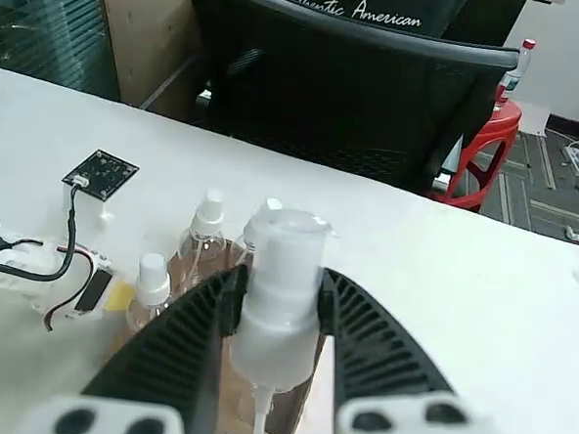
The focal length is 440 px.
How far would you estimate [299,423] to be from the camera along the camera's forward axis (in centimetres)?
39.7

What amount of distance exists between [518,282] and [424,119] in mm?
272

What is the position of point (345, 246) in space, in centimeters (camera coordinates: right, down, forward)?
(6.7, 3.6, 53.1)

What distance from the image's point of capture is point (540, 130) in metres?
2.13

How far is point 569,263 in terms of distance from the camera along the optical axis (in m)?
0.56

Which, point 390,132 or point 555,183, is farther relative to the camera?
point 555,183

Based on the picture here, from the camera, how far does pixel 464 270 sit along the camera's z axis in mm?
532

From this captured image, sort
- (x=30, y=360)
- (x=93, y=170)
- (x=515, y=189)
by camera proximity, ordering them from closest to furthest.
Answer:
(x=30, y=360)
(x=93, y=170)
(x=515, y=189)

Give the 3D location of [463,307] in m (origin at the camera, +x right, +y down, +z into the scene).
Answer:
(0.190, 0.099, 0.497)

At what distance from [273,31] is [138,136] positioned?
24.4cm

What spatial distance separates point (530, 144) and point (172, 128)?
1.86 metres

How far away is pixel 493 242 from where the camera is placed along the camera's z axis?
0.57 meters

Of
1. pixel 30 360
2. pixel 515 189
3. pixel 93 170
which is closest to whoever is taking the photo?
pixel 30 360

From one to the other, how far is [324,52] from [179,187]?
0.904 feet

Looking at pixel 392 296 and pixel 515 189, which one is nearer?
pixel 392 296

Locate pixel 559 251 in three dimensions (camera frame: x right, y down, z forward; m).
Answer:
(0.343, 0.044, 0.577)

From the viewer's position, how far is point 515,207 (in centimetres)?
171.9

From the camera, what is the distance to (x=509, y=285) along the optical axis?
52.7cm

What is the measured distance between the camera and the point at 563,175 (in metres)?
1.90

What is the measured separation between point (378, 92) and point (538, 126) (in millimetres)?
1829

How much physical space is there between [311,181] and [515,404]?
0.34m

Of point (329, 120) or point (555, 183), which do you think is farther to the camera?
point (555, 183)

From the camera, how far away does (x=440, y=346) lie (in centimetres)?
45.9
